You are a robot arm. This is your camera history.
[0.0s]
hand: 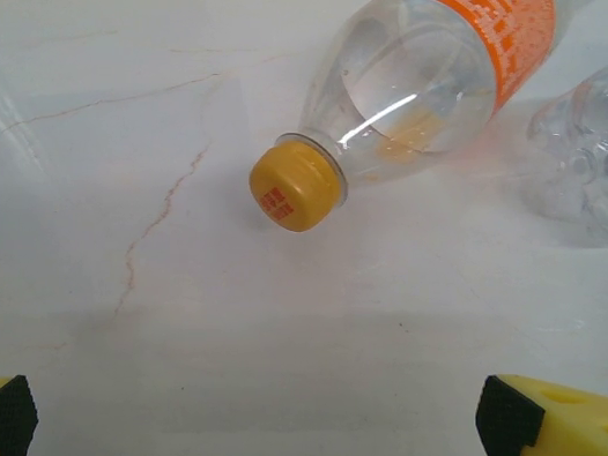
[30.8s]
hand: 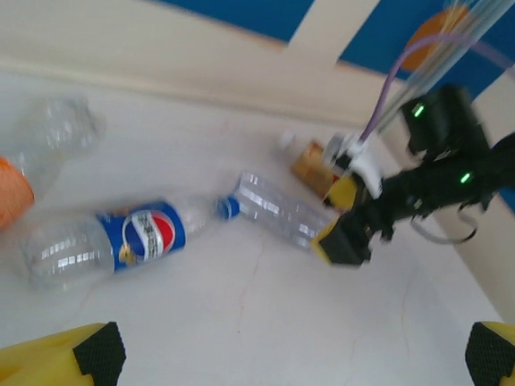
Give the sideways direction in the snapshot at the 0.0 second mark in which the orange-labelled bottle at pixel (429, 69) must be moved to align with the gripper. Left
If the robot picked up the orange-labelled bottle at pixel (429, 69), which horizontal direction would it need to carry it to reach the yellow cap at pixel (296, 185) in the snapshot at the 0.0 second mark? Left
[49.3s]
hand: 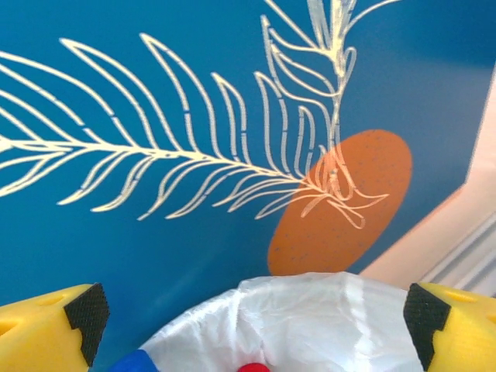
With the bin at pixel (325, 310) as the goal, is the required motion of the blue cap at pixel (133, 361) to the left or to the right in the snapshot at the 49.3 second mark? Right
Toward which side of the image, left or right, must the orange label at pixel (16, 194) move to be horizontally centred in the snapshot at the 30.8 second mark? Right
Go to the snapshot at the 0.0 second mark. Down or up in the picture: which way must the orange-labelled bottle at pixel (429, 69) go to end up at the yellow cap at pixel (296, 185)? Down
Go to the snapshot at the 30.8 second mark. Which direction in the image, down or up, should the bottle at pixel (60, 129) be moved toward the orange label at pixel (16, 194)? Down
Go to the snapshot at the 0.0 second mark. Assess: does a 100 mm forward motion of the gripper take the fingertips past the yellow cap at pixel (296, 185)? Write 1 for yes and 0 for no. 1
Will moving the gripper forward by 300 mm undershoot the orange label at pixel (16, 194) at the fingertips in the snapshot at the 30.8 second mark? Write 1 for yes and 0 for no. 0
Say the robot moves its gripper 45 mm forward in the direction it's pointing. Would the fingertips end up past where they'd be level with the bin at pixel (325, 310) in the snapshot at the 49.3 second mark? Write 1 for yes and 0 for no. 0
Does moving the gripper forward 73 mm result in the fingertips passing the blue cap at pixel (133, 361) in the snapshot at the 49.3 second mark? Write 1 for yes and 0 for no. 1
